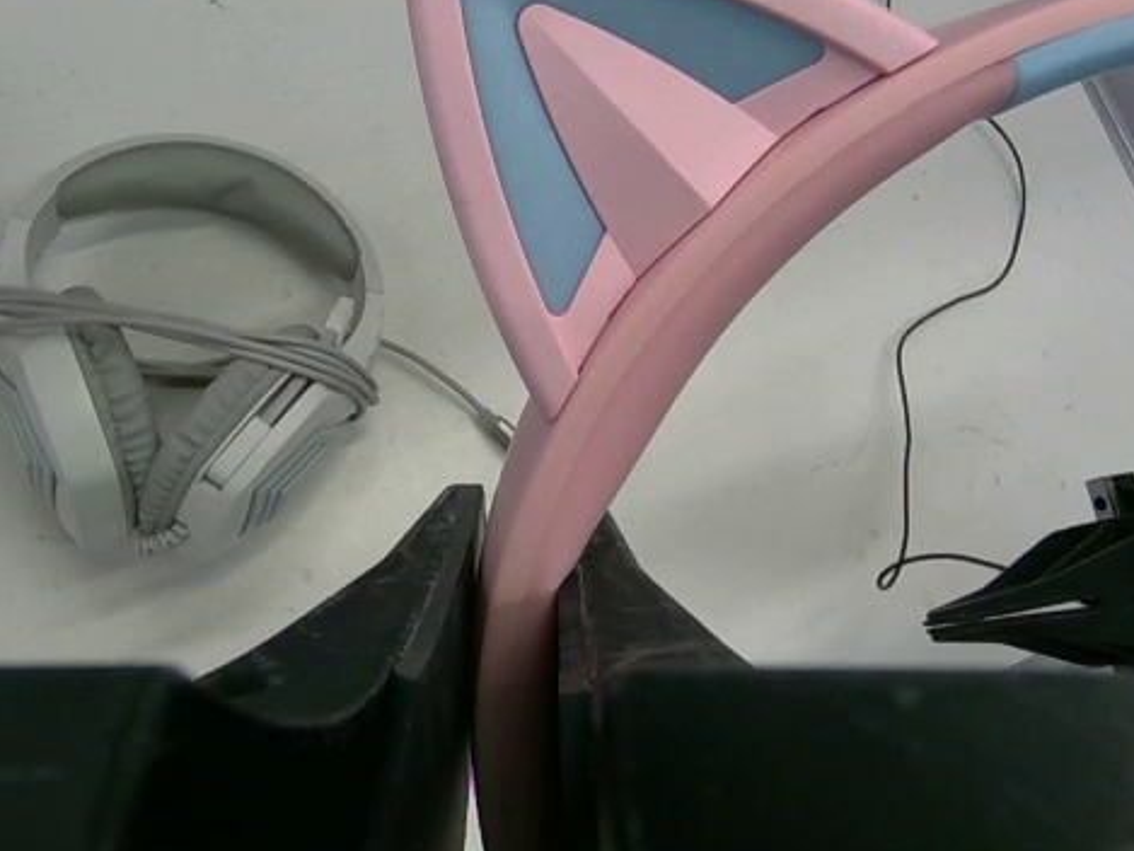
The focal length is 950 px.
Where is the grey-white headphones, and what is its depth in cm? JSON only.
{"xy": [124, 484], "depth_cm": 39.2}
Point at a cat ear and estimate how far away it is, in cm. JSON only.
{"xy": [617, 54], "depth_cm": 9.1}
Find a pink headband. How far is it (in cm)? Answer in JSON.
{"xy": [699, 163], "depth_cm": 9.3}
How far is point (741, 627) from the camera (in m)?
0.533
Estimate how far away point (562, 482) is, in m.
0.100
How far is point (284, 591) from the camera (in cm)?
47.6
